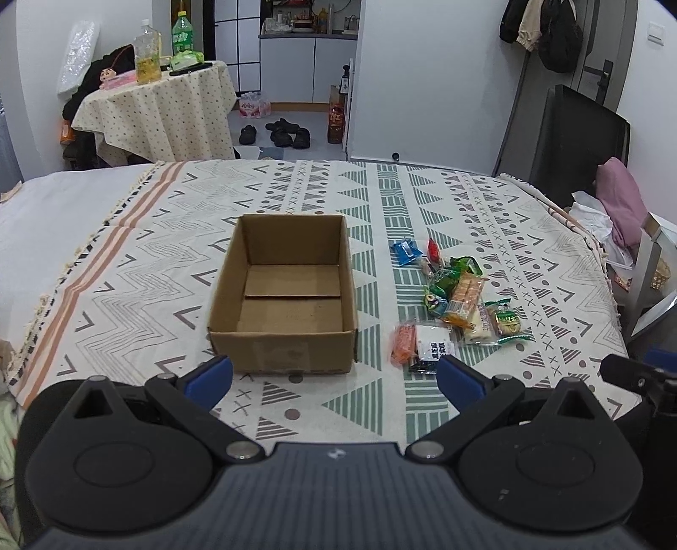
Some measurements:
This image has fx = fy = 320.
I need to know which of the empty open cardboard box at pixel x=284, y=295 and the floor at pixel x=279, y=133 is farther from the camera. the floor
Determine whether the patterned bedspread at pixel x=127, y=262 or pixel x=491, y=164 is closer to the camera. the patterned bedspread at pixel x=127, y=262
what depth is pixel x=493, y=235 at approx. 60.5 cm
